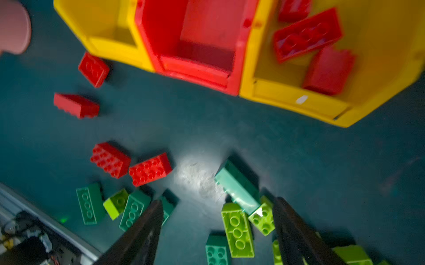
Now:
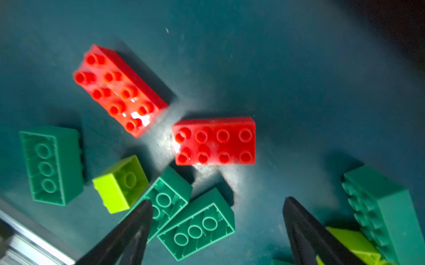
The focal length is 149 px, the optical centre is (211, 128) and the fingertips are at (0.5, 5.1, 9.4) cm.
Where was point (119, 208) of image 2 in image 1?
[115, 216]
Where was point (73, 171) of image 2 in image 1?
[98, 204]
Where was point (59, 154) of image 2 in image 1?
[90, 196]
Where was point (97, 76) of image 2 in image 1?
[97, 156]
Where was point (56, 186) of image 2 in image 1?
[92, 213]
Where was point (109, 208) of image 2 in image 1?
[111, 217]
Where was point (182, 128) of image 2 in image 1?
[132, 168]
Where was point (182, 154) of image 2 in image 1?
[134, 180]
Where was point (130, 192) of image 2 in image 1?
[120, 207]
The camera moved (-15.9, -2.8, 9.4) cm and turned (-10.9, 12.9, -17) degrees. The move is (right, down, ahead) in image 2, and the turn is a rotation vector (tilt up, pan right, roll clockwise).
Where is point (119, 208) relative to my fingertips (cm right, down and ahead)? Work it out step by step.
Same point in image 1: (115, 216)
Lens distortion: small
With the camera's turn undone = (115, 216) rotated by (10.9, -12.9, 17) degrees = (48, 156)
Parallax in x = 48 − 119 = -71 px
Pixels from centre = 48 − 211 = -163 px
Depth = (focal length × move right − pixels from centre × move ahead) ÷ parallax = (149 × (-15.9) − (-163) × 9.4) ÷ (-71) = (-2369.1 − (-1532.2)) ÷ (-71) = -836.9 ÷ (-71) = 11.8 cm
Right of the camera ≈ -7.3 cm
Down from the camera ≈ 5.9 cm
Offset = (right, down, depth) − fingertips = (-7.3, 5.9, 11.8) − (0.5, 5.1, 9.4) = (-7.8, 0.8, 2.4) cm
Between the fingers? no
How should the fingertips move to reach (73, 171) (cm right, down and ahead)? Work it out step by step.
Same point in image 1: (98, 204)
Lens distortion: small
With the camera's turn undone = (98, 204) rotated by (10.9, -12.9, 17) degrees = (26, 138)
Parallax in x = 26 − 73 = -47 px
Pixels from centre = 26 − 211 = -185 px
Depth = (focal length × move right − pixels from centre × move ahead) ÷ parallax = (149 × (-15.9) − (-185) × 9.4) ÷ (-47) = (-2369.1 − (-1739)) ÷ (-47) = -630.1 ÷ (-47) = 13.4 cm
Right of the camera ≈ -12.5 cm
Down from the camera ≈ 3.7 cm
Offset = (right, down, depth) − fingertips = (-12.5, 3.7, 13.4) − (0.5, 5.1, 9.4) = (-13.0, -1.4, 4.0) cm
Between the fingers? no
